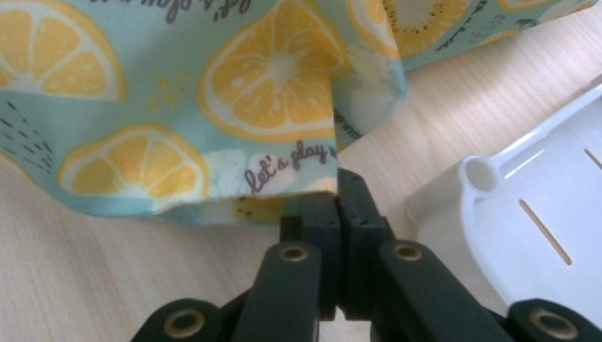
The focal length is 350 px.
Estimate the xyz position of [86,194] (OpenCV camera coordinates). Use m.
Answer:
(-0.065, 0.007, 0.103)

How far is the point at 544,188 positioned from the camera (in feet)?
0.578

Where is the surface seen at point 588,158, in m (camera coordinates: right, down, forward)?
(0.160, -0.007, 0.193)

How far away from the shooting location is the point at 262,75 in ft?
0.286

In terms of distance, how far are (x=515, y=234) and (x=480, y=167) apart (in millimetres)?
62

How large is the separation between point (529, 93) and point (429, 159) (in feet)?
0.306

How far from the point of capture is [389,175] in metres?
0.157

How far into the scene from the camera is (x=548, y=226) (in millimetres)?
168

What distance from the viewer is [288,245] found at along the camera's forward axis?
0.237 ft

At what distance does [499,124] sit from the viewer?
0.189 metres

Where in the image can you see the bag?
(158, 78)

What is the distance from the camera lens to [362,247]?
0.076 meters

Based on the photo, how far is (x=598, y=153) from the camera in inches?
7.74

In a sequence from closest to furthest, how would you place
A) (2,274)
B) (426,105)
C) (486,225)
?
(2,274) < (486,225) < (426,105)

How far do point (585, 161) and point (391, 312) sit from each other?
0.624 ft

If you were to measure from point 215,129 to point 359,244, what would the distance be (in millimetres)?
51

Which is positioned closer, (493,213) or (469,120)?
(493,213)

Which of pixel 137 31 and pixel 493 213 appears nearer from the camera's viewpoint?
pixel 137 31
